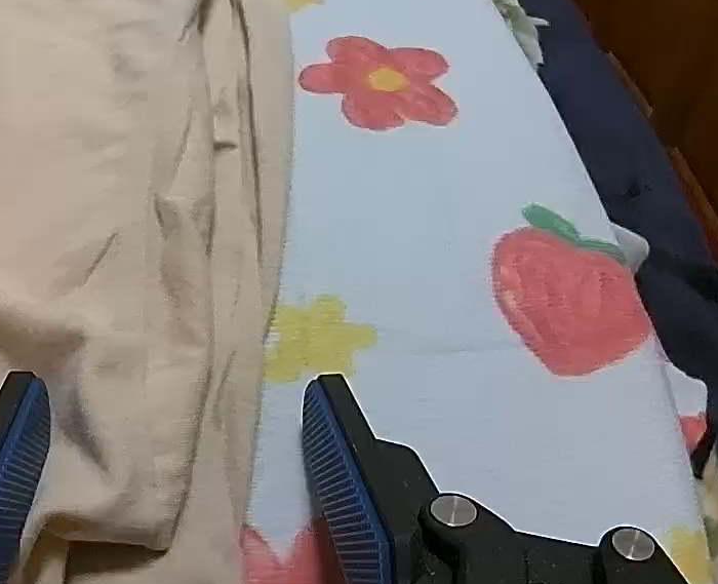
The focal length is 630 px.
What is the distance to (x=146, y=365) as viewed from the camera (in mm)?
117

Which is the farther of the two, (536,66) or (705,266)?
(536,66)

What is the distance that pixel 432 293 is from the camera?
156mm

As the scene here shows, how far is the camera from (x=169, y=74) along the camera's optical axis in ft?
0.568

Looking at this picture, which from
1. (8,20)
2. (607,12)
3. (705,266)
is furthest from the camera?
(607,12)

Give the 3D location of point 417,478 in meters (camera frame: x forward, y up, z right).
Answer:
(0.094, -0.028, 0.010)

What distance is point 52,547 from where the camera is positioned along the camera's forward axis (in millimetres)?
94

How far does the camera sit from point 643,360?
0.493ft

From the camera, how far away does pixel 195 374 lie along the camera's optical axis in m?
0.119

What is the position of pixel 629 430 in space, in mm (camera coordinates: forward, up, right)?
(138, -32, 65)

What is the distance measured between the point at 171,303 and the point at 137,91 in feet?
0.247

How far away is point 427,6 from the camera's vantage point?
24.7 cm

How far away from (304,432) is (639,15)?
1598mm

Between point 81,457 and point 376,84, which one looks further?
point 376,84

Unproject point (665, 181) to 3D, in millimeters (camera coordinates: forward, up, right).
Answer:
(624, 105, 337)

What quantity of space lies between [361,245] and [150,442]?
0.077 metres

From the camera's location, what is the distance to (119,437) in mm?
105

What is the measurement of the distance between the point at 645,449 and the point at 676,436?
1.1 centimetres

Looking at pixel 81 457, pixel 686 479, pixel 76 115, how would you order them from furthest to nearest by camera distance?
pixel 76 115
pixel 686 479
pixel 81 457

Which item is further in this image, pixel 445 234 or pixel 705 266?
pixel 705 266

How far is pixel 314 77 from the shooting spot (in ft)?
0.669

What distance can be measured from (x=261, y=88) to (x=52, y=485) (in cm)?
13.3

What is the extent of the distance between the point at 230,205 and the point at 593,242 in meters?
0.101
